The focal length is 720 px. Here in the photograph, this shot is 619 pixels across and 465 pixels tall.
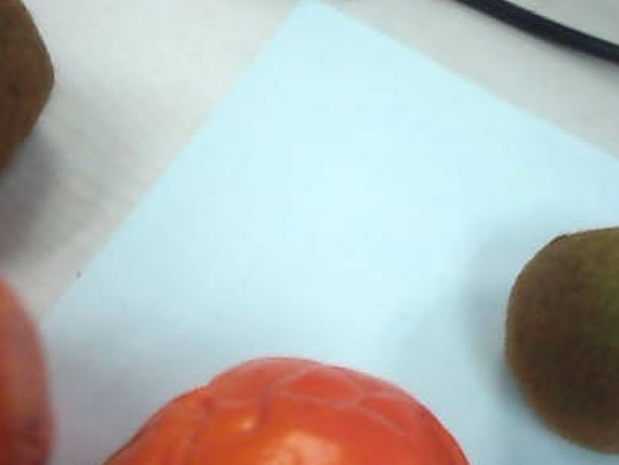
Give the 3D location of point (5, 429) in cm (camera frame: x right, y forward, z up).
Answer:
(-4.8, 11.6, -3.1)

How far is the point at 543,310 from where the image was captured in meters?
0.173

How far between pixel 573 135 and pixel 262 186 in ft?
0.376

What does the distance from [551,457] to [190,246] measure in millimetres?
114

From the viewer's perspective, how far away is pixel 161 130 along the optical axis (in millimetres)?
223

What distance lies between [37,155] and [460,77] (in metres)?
0.143

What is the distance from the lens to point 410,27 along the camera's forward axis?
0.878ft

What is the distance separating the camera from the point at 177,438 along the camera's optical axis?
100 mm

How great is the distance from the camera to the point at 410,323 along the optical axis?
0.204 meters

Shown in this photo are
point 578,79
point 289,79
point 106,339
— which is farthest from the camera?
point 578,79

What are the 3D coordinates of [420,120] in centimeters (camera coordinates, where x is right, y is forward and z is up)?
(3.7, 24.5, 3.7)

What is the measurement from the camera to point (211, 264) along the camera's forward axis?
0.202m

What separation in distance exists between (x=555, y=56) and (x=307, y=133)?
10.8 centimetres

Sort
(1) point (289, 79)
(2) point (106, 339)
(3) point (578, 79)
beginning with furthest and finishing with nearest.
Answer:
(3) point (578, 79)
(1) point (289, 79)
(2) point (106, 339)

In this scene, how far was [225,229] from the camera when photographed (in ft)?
0.685

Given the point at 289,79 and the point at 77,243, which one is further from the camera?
the point at 289,79

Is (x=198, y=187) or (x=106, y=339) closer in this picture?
(x=106, y=339)

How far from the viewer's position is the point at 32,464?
0.126 m

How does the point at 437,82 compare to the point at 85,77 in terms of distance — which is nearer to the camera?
the point at 85,77

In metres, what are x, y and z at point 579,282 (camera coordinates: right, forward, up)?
(0.064, 0.168, -0.012)

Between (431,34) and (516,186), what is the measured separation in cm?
6.8

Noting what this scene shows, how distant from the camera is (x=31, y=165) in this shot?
0.682 ft

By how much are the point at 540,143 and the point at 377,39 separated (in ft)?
0.222
